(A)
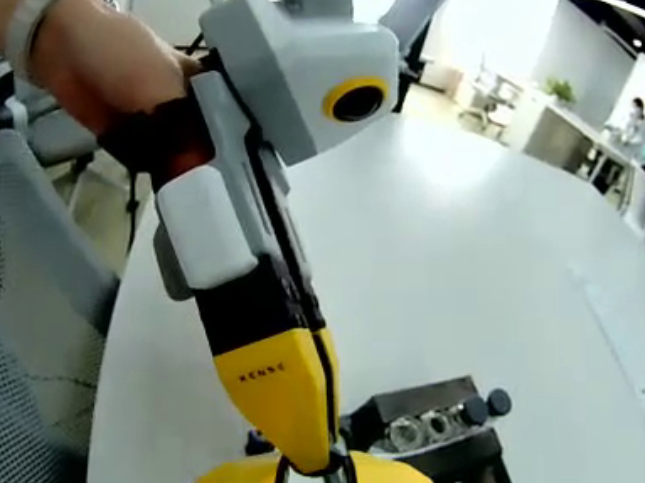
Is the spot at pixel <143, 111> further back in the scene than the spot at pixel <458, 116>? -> no
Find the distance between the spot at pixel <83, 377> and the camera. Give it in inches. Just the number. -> 8.2
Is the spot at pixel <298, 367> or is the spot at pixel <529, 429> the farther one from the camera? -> spot at pixel <529, 429>
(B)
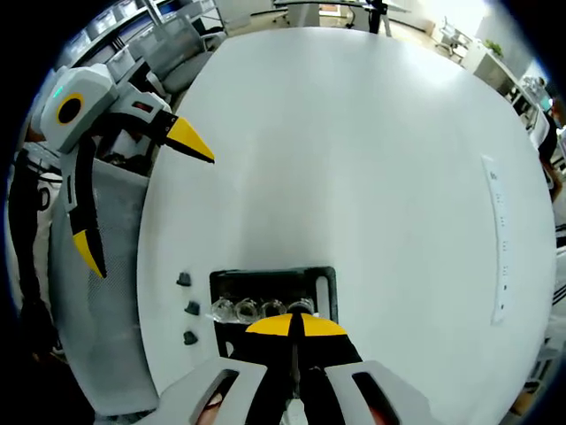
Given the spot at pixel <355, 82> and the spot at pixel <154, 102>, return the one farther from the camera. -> spot at pixel <355, 82>
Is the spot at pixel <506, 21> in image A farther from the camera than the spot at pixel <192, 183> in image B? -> yes
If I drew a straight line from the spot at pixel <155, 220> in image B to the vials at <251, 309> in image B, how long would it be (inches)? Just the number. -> 7.8
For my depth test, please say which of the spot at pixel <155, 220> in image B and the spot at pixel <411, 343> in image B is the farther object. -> spot at pixel <155, 220> in image B
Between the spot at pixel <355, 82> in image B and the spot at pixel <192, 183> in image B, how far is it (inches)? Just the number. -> 11.8
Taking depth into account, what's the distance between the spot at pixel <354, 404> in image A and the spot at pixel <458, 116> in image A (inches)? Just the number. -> 173.0
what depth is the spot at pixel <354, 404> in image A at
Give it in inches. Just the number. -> 9.1
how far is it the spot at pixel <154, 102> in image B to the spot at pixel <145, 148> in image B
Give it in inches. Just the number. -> 56.3
